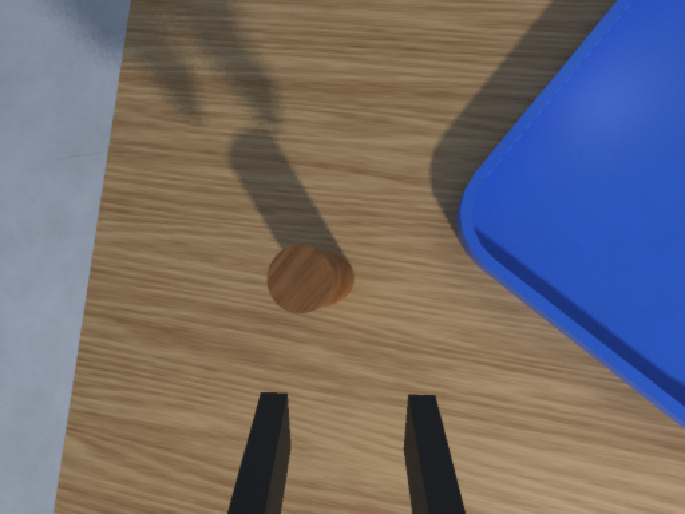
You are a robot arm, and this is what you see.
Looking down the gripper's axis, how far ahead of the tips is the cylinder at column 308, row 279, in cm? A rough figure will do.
7 centimetres
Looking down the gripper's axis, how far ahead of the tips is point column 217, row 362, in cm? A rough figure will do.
11 centimetres
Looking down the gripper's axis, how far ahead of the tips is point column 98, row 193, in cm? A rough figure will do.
17 centimetres
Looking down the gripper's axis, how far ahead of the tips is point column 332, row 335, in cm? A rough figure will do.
11 centimetres
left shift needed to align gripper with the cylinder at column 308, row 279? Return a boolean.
true
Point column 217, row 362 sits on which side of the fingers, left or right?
left
